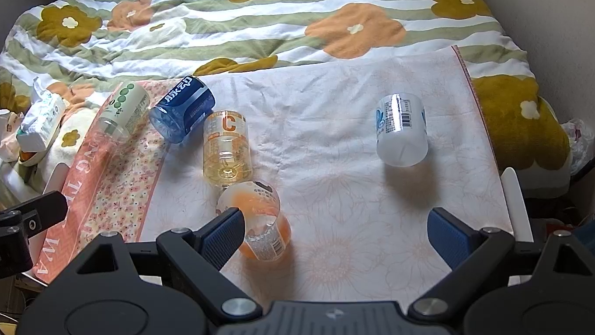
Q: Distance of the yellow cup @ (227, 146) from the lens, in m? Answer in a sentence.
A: In camera coordinates, the yellow cup @ (227, 146) has a depth of 0.357 m.
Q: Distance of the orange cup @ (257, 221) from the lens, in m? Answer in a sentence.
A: In camera coordinates, the orange cup @ (257, 221) has a depth of 0.276 m.
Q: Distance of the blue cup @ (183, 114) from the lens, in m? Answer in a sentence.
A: In camera coordinates, the blue cup @ (183, 114) has a depth of 0.407 m.
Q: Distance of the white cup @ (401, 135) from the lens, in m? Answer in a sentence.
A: In camera coordinates, the white cup @ (401, 135) has a depth of 0.353 m.
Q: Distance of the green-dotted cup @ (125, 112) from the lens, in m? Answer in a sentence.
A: In camera coordinates, the green-dotted cup @ (125, 112) has a depth of 0.416 m.
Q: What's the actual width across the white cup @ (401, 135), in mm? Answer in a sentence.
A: A gripper closing on the white cup @ (401, 135) needs an opening of about 58 mm.
